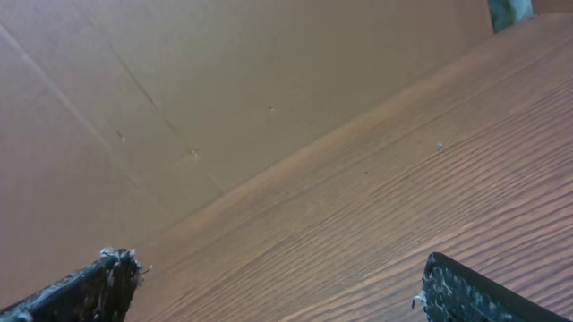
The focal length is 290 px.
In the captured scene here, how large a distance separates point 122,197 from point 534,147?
723 millimetres

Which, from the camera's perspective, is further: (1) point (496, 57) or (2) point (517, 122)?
(1) point (496, 57)

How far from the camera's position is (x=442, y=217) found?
0.998 feet

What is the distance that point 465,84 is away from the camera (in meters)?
0.50

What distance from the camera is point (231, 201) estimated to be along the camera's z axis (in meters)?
0.61

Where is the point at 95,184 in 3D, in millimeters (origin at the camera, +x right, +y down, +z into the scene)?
(-412, 54, 629)

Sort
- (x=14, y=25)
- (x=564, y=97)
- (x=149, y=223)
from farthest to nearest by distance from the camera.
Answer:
(x=149, y=223), (x=14, y=25), (x=564, y=97)

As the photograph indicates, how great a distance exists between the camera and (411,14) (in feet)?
1.86

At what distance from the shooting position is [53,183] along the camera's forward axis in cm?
61.9

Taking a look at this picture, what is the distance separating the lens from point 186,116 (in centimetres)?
59.6

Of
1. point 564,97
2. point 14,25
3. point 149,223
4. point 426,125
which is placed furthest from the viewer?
point 149,223

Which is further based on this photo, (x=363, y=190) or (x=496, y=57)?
(x=496, y=57)

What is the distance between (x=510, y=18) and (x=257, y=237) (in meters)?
0.67

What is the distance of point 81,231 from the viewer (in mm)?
666

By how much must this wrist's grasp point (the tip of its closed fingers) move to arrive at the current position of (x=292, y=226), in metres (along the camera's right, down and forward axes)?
(0.013, 0.064, 0.336)

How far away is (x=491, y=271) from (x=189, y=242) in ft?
1.59

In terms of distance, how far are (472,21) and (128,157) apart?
764 mm

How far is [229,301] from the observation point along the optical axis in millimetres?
373

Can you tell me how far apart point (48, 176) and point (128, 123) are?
0.21 m

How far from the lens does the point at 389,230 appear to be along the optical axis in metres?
0.33

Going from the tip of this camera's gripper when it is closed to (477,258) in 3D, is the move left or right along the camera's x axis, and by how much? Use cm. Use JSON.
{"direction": "right", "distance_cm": 17.0}

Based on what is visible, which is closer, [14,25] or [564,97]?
[564,97]

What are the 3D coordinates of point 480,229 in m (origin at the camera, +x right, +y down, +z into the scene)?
(0.185, 0.066, 0.272)

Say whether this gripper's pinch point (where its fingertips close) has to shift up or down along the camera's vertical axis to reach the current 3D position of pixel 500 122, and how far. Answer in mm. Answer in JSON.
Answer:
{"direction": "up", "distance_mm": 82}

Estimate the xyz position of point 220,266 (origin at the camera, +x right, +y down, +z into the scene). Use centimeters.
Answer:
(-9.7, 16.4, 44.6)

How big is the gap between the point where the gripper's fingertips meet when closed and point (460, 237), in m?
0.25

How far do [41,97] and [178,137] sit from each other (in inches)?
10.34
